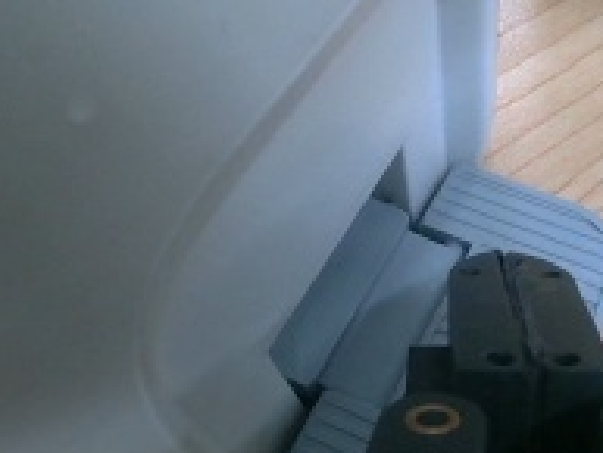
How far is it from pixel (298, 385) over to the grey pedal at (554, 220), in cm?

Roughly 5.5 cm

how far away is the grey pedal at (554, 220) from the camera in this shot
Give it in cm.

Roughly 12.0 cm

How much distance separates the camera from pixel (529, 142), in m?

Roughly 0.141 m

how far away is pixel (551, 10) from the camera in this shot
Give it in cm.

Roughly 16.1 cm

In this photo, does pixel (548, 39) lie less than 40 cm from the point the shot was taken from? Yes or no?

Yes

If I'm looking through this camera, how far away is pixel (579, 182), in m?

Roughly 0.132 m

